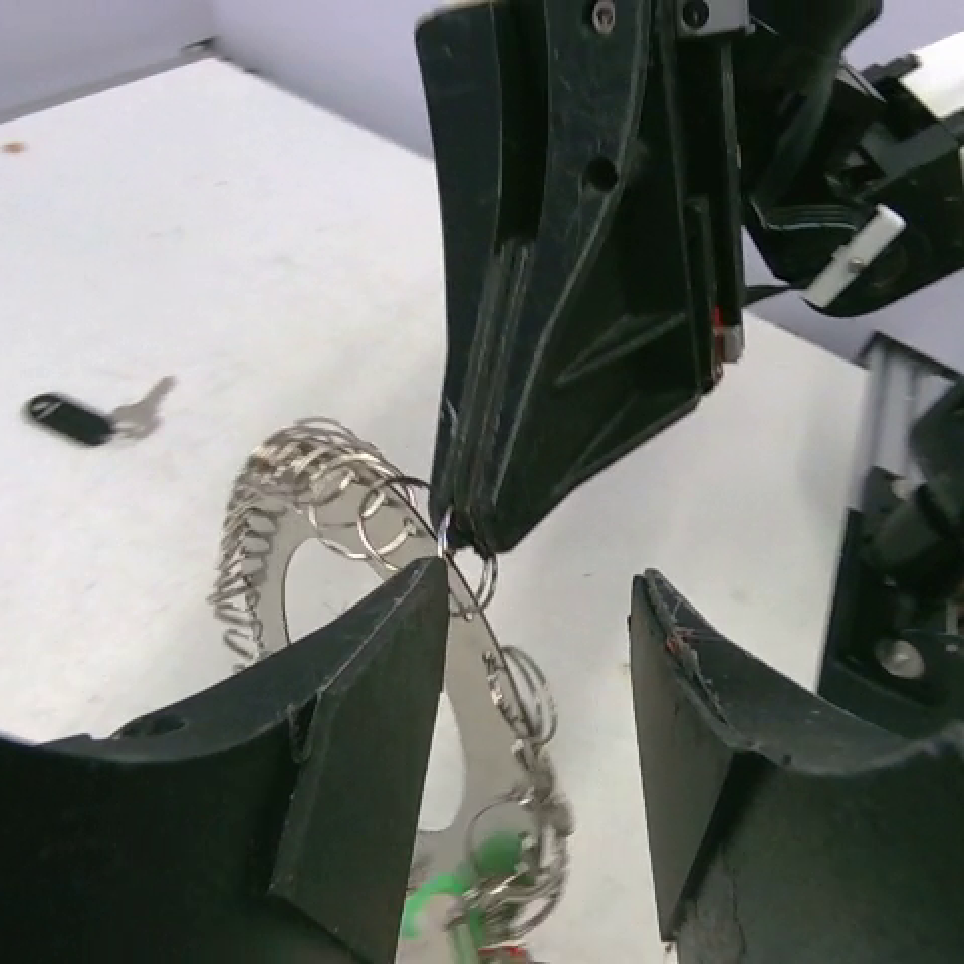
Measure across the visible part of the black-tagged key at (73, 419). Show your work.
Actual size ~ 4.9 cm
Opposite edges: (31, 400), (111, 437)
Apparent size = sqrt((111 - 31)**2 + (437 - 400)**2) = 88 px
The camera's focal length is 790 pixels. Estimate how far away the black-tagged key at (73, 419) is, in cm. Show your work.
Distance = focal length * actual size / apparent size = 790 * 4.9 / 88 = 44.0 cm
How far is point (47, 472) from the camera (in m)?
0.41
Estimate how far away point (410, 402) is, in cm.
52.0
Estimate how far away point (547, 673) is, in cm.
41.4
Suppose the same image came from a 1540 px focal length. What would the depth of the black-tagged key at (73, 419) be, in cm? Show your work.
Distance = focal length * actual size / apparent size = 1540 * 4.9 / 88 = 85.8 cm
